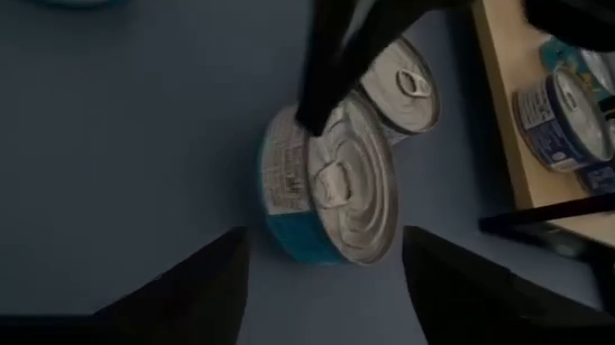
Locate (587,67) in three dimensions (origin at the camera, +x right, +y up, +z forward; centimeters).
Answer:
(27.2, 10.2, 36.7)

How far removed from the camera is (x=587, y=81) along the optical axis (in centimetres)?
37.2

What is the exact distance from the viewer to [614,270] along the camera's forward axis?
39.0 cm

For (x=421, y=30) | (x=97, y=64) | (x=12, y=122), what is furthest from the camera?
(x=421, y=30)

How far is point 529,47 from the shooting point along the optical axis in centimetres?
38.9

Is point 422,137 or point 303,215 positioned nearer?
point 303,215

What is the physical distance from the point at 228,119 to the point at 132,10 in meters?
0.075

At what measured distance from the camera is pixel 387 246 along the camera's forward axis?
179mm

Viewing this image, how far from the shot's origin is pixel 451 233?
0.279 m

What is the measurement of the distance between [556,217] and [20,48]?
1.076ft

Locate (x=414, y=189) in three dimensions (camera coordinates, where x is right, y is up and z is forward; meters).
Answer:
(0.078, -0.013, 0.271)

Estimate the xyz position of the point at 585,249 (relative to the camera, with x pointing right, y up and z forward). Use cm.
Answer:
(25.8, -7.2, 34.8)

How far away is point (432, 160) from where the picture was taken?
298 mm

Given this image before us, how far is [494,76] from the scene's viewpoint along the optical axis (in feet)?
1.080

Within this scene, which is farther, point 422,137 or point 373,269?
point 422,137

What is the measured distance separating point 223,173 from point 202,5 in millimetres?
108

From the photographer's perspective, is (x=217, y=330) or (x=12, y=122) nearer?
(x=217, y=330)

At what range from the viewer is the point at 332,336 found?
18.9 cm

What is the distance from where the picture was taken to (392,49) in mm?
263

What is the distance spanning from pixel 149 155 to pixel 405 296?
17.1cm

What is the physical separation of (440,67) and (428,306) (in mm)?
318

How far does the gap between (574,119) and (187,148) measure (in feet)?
0.951

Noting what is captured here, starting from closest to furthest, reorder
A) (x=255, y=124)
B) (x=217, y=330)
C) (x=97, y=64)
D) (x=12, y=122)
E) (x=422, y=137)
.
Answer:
(x=217, y=330)
(x=12, y=122)
(x=97, y=64)
(x=255, y=124)
(x=422, y=137)
